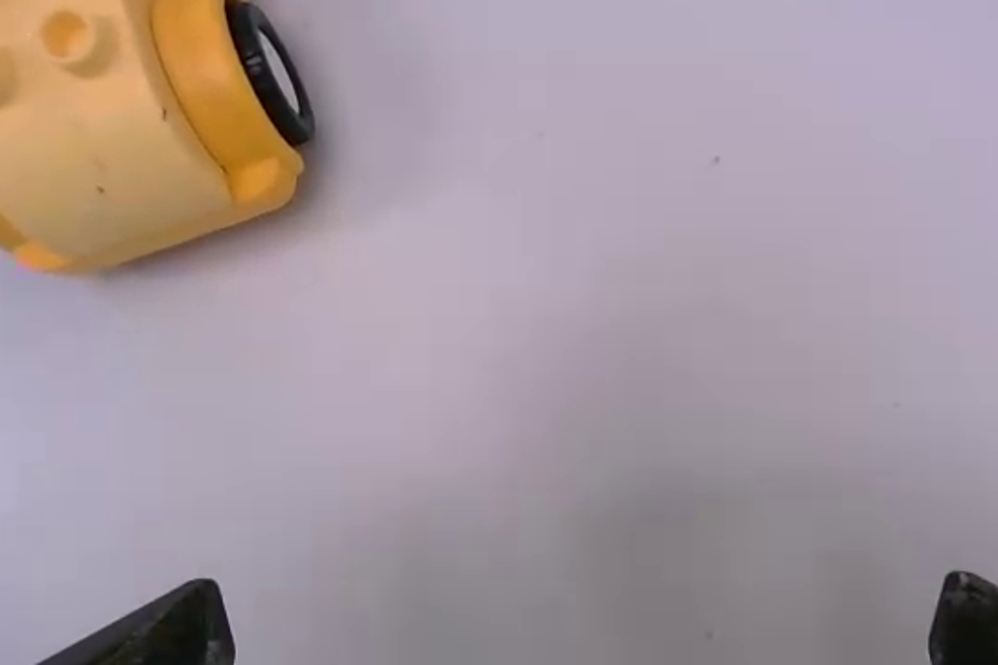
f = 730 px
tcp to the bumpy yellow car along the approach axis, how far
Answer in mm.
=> Around 49mm
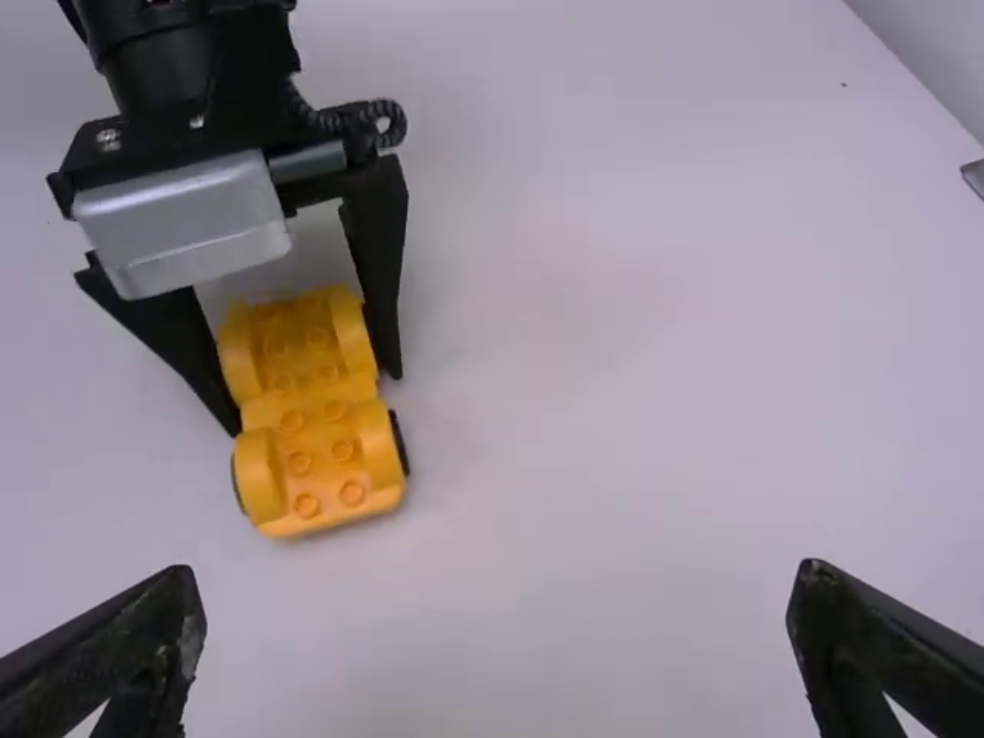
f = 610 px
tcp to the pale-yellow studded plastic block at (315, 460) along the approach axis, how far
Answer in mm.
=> Around 111mm
